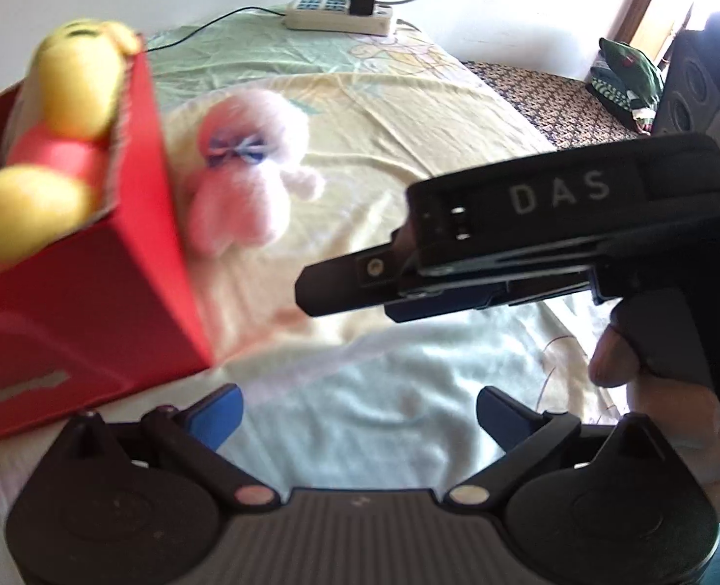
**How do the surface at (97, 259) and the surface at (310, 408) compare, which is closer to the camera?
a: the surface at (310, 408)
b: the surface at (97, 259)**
b: the surface at (97, 259)

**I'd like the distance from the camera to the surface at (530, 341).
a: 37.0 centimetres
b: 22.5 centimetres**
b: 22.5 centimetres

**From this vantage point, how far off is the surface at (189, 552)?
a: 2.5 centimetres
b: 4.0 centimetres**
b: 4.0 centimetres

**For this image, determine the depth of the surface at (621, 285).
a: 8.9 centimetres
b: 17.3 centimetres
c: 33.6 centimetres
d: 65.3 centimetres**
a: 8.9 centimetres

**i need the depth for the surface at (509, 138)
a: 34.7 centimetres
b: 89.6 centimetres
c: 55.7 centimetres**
a: 34.7 centimetres

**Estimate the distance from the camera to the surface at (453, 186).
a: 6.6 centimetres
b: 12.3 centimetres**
a: 6.6 centimetres

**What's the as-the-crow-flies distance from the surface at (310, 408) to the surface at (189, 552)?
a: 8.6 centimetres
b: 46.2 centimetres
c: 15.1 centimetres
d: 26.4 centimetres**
c: 15.1 centimetres

